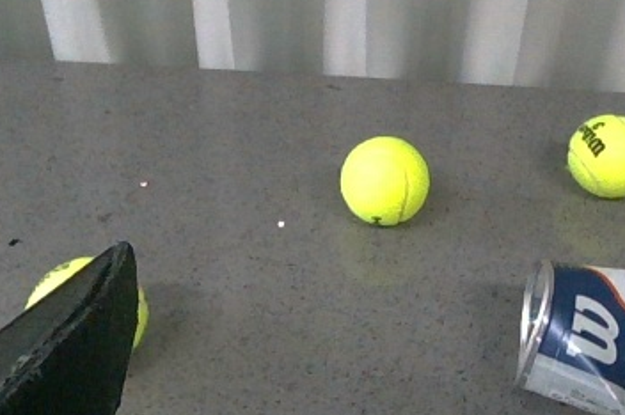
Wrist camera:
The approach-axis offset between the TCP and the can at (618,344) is 194 mm.
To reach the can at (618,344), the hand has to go right.
